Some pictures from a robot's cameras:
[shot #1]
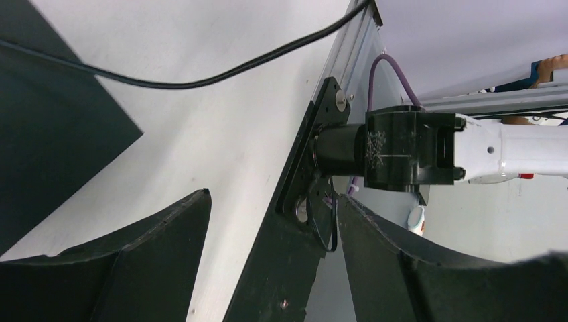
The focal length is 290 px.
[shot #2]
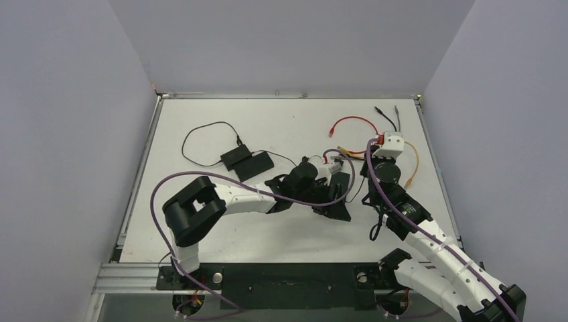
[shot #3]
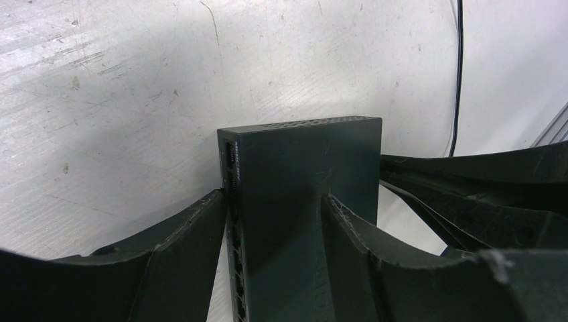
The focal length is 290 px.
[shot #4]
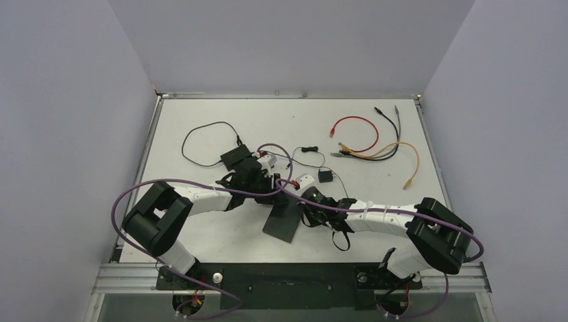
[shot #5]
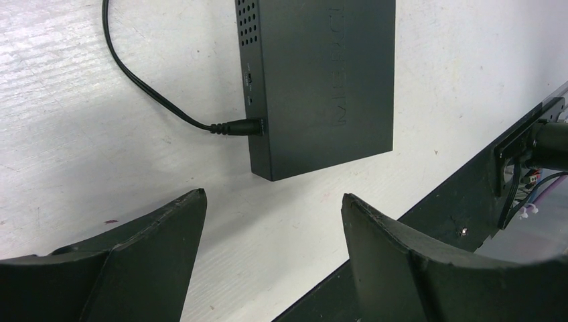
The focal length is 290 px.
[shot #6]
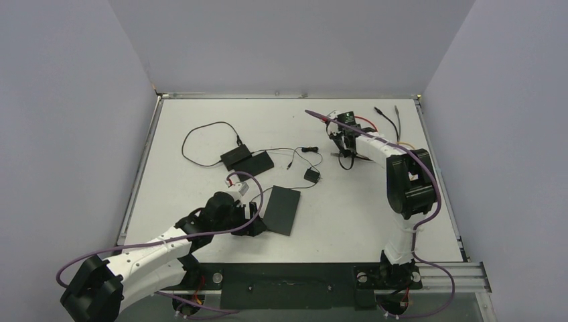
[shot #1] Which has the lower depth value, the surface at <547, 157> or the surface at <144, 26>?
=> the surface at <144, 26>
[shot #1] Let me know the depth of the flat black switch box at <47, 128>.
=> about 13.7 centimetres
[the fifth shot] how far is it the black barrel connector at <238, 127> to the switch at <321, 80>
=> about 5.4 centimetres
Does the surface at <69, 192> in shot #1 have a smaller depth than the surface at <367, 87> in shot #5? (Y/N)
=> Y
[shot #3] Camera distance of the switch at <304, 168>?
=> about 15.1 centimetres
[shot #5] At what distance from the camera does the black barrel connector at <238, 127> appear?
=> about 14.9 centimetres
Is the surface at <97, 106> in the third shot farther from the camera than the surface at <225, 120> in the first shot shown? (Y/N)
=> N
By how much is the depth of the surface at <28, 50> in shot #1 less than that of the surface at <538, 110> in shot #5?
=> 27.0 centimetres
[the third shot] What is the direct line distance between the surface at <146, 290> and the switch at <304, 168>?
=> about 9.9 centimetres
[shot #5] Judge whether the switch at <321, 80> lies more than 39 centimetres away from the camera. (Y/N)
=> N
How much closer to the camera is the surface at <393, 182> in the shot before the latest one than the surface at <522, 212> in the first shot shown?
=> 163.9 centimetres
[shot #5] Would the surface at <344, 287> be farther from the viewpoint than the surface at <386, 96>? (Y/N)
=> Y
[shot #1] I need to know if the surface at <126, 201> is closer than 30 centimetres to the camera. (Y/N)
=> Y
